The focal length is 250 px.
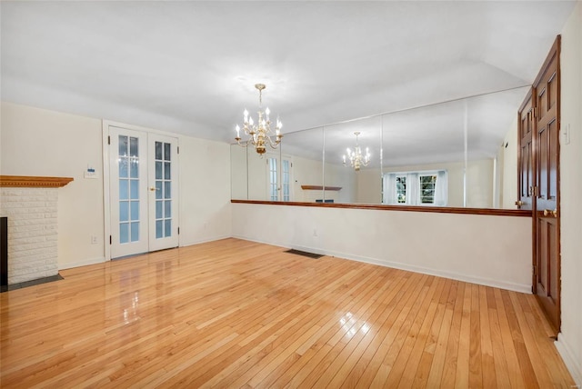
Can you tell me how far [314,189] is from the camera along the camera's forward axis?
4684 millimetres

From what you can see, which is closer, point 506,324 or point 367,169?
point 506,324

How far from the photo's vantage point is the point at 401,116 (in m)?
3.66

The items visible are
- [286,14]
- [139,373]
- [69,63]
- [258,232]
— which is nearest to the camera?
[139,373]

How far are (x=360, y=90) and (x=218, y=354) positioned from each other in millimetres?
3198

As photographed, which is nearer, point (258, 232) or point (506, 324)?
point (506, 324)

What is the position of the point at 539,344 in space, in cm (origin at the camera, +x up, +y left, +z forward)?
(-110, -183, 182)

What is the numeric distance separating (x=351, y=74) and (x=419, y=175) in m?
1.81

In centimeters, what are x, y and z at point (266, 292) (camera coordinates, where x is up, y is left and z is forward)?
(-110, 27, 278)

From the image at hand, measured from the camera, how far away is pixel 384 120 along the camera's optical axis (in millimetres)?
3781

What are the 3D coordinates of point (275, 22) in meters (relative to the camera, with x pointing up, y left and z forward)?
(1.37, 0.12, 1.96)

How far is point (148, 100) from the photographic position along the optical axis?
354cm

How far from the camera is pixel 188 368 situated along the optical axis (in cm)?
159

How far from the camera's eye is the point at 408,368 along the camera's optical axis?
1588 mm

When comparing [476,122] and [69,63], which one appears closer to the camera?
[69,63]

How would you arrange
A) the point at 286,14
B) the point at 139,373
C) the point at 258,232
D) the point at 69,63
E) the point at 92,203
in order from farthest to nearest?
1. the point at 258,232
2. the point at 92,203
3. the point at 69,63
4. the point at 286,14
5. the point at 139,373

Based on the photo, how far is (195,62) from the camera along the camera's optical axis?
8.36 feet

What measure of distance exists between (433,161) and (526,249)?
4.84 ft

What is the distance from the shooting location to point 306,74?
280 centimetres

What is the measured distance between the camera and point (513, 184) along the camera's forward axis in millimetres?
3105

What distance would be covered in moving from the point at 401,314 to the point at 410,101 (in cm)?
268

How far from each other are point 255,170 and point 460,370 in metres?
4.87

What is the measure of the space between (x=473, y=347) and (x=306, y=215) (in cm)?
316
